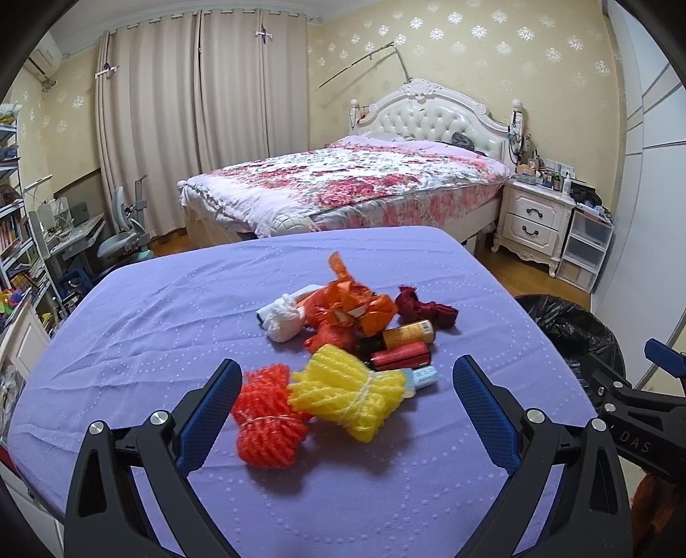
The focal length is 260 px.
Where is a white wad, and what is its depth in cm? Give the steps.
Location: (283, 320)
Edge pixels: (270, 307), (297, 333)
Size in pixels = sqrt((297 - 270)^2 + (333 - 307)^2) = 37 px
Physical size ≈ 3.6 cm
Distance = focal length * physical size / size in pixels = 260 * 3.6 / 37 = 25.3 cm
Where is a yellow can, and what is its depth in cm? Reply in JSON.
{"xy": [410, 333], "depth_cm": 23.4}
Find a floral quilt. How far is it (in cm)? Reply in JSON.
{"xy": [343, 180], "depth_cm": 83.8}
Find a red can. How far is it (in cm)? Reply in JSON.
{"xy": [401, 355], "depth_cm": 21.4}
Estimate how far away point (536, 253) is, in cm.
147.9
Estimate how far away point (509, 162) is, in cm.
162.2
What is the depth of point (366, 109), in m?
2.451
